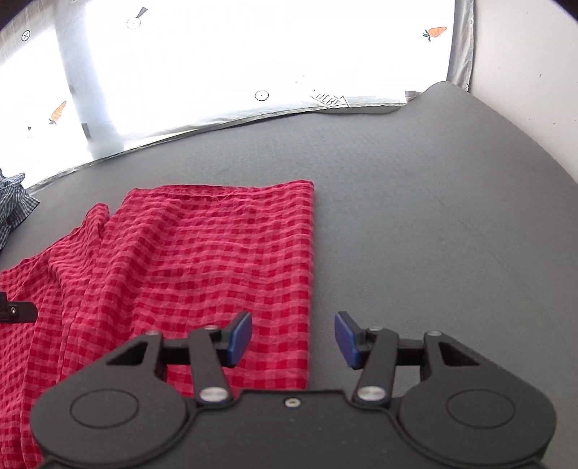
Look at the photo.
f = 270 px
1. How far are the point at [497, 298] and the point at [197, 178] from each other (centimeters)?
I'd say 42.6 centimetres.
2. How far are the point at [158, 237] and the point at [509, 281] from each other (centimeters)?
I'd say 39.6 centimetres.
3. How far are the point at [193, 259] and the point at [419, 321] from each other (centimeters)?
I'd say 22.4 centimetres.
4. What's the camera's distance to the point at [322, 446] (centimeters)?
I'd estimate 4.1 centimetres.
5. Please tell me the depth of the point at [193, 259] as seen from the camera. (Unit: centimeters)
Roughly 26.1 centimetres.
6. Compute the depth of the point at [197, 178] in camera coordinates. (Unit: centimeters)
Depth: 38.3 centimetres.
